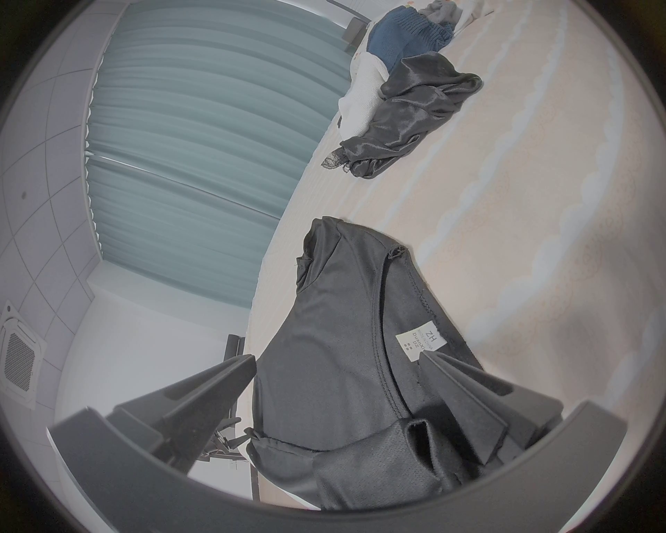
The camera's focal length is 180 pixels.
the spot at pixel (172, 323) depth value ... 1.83 meters
farther target (the spot at pixel (273, 163), the spot at pixel (293, 301)) ... the spot at pixel (273, 163)
nearest to cam (the spot at pixel (258, 226)|the spot at pixel (228, 322)) ... the spot at pixel (258, 226)
the spot at pixel (294, 240) depth ... 0.61 meters
Distance (the spot at pixel (258, 226), the spot at pixel (273, 163)) ... 0.63 meters
the spot at pixel (418, 381) depth (from camera) ... 0.11 meters
